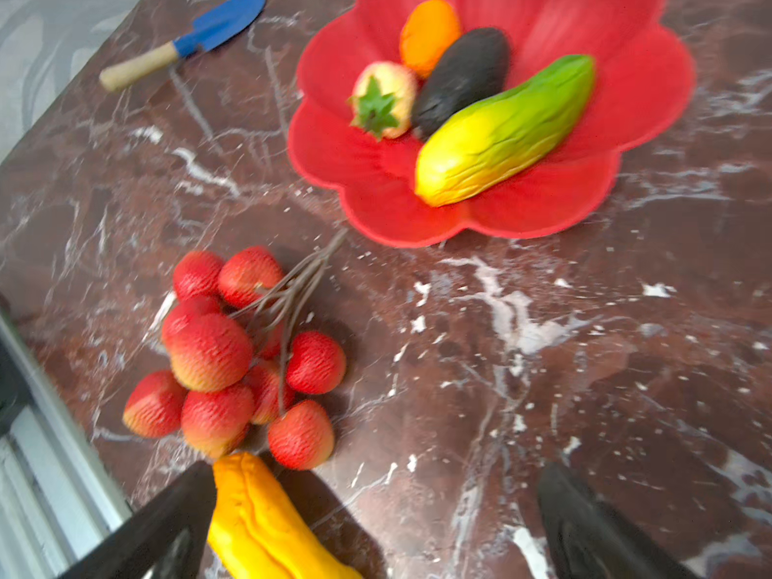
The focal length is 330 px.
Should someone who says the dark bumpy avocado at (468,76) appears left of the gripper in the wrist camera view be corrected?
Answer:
yes
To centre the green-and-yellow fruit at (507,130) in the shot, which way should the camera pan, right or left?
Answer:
right
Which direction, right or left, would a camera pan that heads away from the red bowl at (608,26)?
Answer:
left
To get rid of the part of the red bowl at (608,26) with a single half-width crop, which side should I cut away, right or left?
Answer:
right
